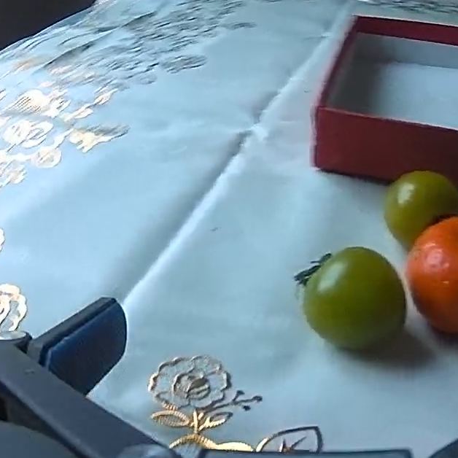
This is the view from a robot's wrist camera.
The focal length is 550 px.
> Can you tell me if the green tomato at [355, 295] is too wide for a gripper that opens to 82 millimeters?
no
> Without touching the camera, which way should the green tomato at [355, 295] be moved sideways so that it's centred horizontally in the frame?
left
